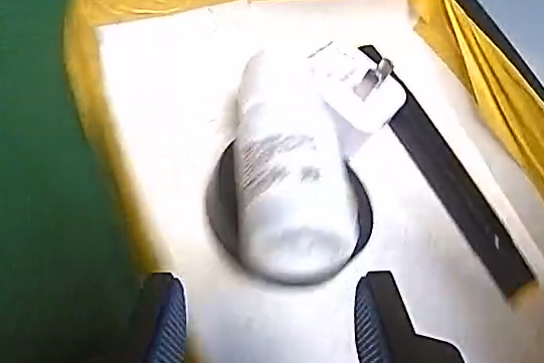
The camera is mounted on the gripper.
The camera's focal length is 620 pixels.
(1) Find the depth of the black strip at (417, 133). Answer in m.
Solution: Approx. 0.283 metres
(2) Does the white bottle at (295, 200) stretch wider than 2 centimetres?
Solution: Yep
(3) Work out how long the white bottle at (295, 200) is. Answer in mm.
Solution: Approx. 82 millimetres
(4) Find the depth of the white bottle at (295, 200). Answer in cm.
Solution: Approx. 18.7 centimetres
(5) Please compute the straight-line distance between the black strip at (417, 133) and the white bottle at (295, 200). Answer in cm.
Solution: Approx. 11.5 centimetres
